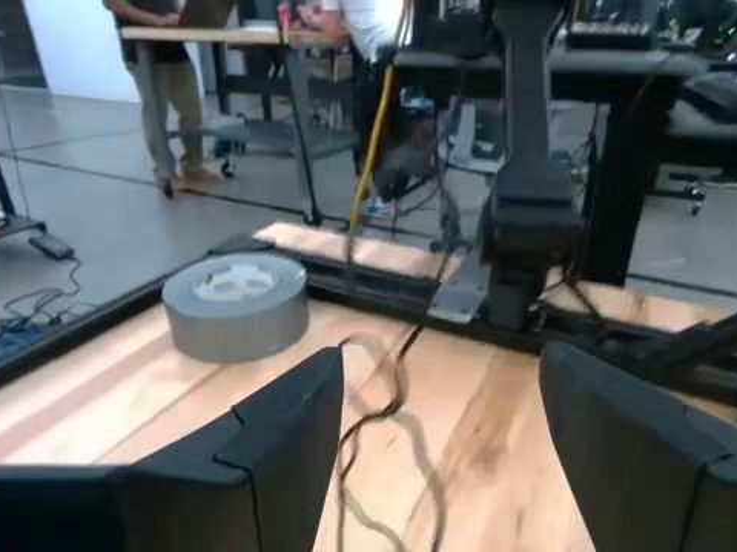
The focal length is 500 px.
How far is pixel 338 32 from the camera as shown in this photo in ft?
8.355

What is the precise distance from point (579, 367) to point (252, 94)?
12.292 ft

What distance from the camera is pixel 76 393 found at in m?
0.428

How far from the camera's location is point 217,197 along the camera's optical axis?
3.179m

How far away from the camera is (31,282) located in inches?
86.30

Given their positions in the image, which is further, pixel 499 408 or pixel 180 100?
pixel 180 100

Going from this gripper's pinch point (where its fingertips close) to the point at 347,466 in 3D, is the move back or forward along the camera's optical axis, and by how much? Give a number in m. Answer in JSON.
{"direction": "forward", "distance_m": 0.241}

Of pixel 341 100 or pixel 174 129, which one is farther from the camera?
pixel 174 129

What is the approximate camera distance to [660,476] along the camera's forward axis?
0.209 feet

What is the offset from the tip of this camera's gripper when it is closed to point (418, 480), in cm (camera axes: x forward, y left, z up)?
(22.8, -1.7, -12.0)

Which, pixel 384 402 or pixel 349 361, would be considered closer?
pixel 384 402

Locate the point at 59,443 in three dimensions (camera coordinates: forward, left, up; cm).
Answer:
(37.7, 22.6, -12.3)

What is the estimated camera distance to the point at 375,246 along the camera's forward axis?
687 mm

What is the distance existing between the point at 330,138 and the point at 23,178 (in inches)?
85.62

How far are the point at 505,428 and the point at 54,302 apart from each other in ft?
6.984

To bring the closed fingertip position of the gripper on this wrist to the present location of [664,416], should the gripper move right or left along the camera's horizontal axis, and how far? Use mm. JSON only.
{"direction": "right", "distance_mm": 24}

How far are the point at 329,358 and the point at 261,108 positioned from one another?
378.4 cm

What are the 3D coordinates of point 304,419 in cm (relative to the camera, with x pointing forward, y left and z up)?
(7.3, 0.9, -2.1)

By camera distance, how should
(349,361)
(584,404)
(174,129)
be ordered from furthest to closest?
(174,129) → (349,361) → (584,404)

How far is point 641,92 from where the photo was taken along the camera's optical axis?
679 mm

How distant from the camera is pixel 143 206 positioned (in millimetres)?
3033

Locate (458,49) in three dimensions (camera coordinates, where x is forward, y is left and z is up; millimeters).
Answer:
(762, -140, 350)

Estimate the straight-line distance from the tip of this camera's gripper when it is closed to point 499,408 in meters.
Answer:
0.316

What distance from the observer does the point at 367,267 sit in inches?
23.65

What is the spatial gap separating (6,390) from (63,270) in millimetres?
2139

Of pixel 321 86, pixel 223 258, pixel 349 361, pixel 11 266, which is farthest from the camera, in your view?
pixel 321 86

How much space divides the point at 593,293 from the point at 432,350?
0.741 feet
